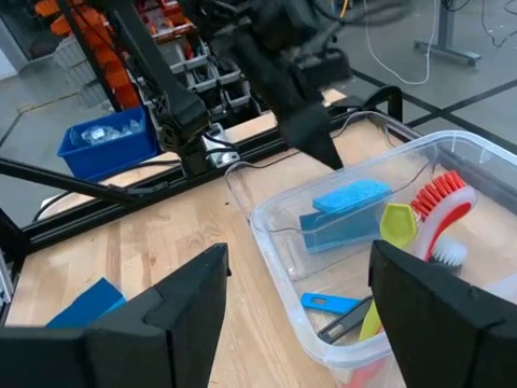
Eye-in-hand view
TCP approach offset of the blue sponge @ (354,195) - 0.275 metres
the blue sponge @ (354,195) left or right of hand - Right
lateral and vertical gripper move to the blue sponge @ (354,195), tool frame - 0.094 metres right, then 0.083 metres down
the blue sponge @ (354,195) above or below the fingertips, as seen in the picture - Above
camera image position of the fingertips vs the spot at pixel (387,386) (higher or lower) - Higher
